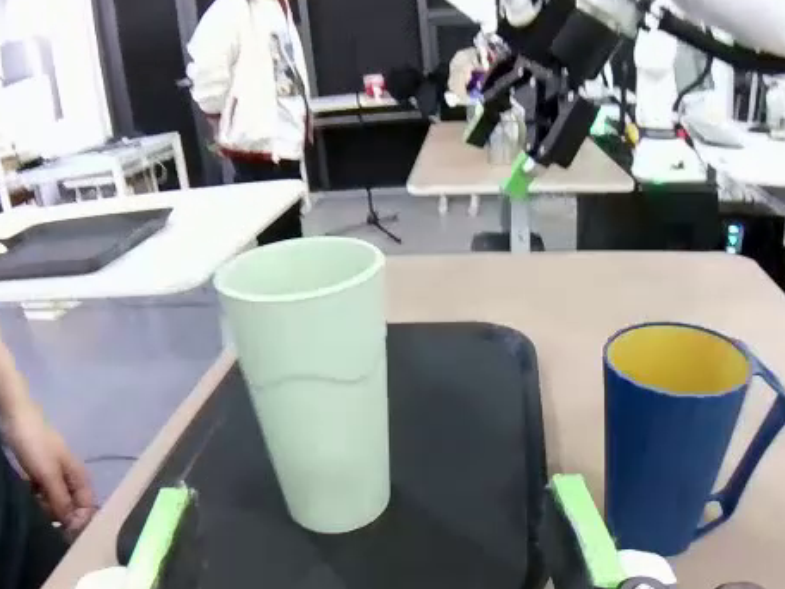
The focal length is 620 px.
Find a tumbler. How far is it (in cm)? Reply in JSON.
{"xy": [310, 384], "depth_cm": 30.6}
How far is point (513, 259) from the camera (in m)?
0.76
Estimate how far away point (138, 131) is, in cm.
493.8
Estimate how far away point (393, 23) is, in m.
4.22
